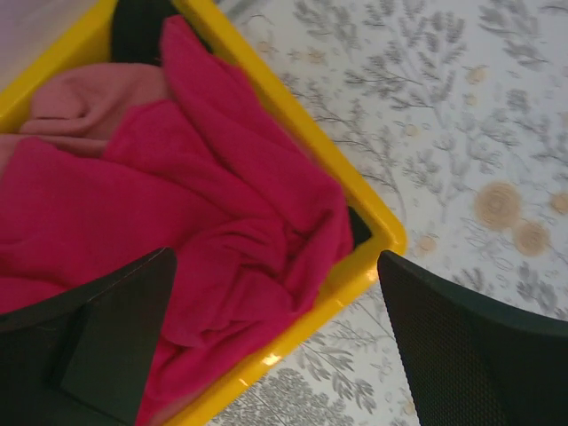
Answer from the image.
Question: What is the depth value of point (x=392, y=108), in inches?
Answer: 11.0

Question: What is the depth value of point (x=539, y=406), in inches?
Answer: 2.4

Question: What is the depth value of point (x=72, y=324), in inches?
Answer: 3.1

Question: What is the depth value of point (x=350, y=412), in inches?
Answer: 11.7

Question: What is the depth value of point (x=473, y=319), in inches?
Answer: 3.0

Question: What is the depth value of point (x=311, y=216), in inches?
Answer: 8.2

